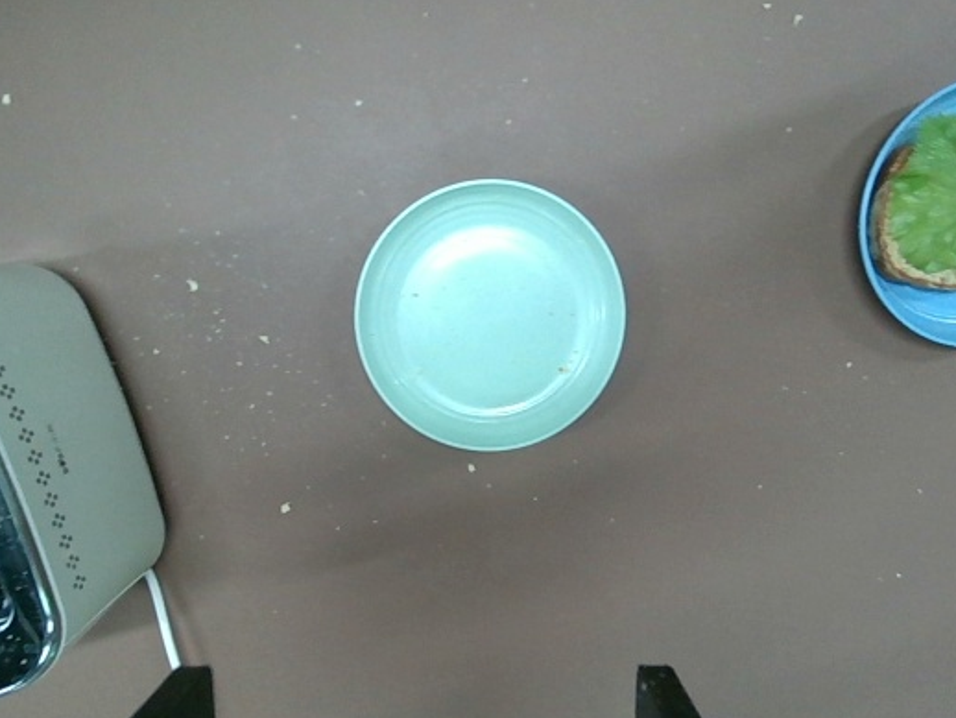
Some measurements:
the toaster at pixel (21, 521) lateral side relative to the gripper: left
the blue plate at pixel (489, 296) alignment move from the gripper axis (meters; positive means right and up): (+0.023, +0.115)
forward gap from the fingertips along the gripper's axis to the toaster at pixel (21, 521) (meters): 0.218
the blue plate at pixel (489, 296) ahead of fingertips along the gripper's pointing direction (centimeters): 38.6
